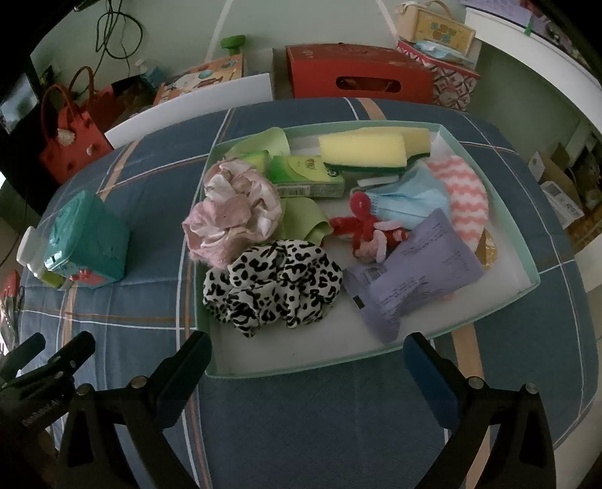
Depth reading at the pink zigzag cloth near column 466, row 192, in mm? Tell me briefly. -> Roughly 171 mm from the viewpoint.
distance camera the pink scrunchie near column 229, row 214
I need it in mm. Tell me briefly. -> Maybe 139 mm.
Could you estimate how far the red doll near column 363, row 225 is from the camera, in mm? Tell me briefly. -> Looks like 164 mm.
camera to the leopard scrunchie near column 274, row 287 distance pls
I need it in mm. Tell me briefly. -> The leopard scrunchie near column 274, row 287 sits about 141 mm away.
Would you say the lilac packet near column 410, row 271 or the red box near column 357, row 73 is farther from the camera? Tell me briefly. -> The red box.
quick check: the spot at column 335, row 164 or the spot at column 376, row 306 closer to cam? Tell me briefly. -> Should be the spot at column 376, row 306.
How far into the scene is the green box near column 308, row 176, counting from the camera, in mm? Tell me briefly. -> It's roughly 185 mm from the lens.
